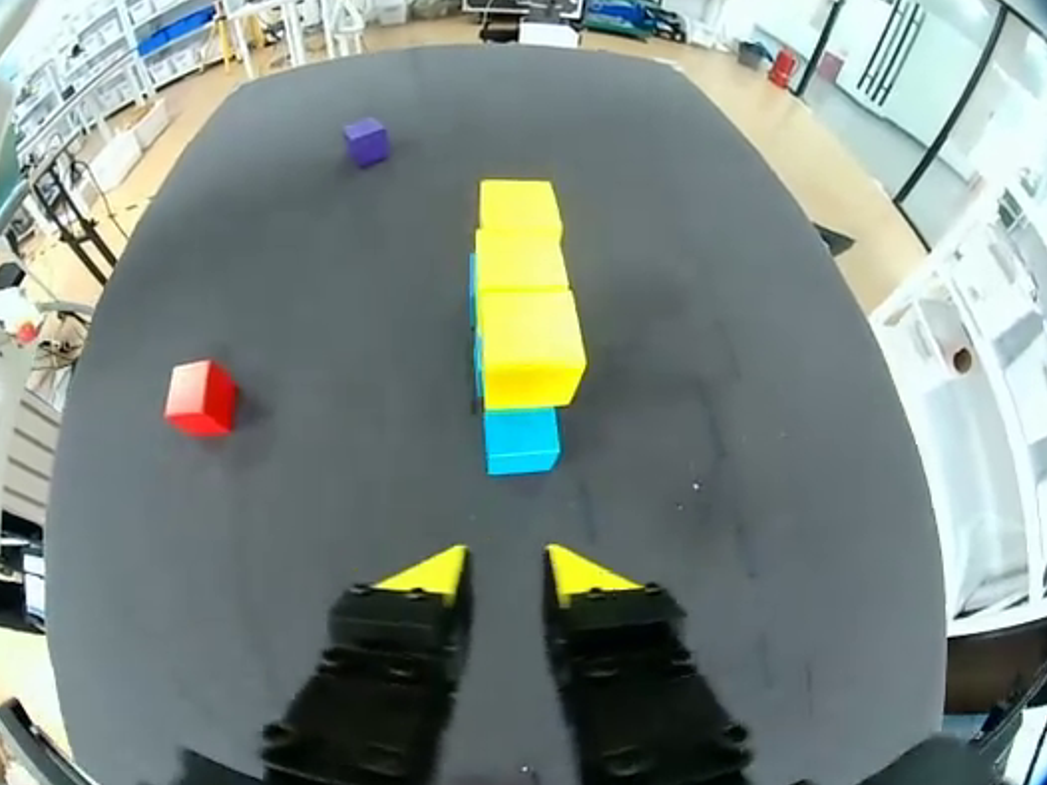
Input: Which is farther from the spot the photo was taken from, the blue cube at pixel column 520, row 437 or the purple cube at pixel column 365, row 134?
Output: the purple cube
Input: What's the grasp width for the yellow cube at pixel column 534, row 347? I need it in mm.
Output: about 30 millimeters
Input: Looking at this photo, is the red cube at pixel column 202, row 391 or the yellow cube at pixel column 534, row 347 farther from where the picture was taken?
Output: the red cube
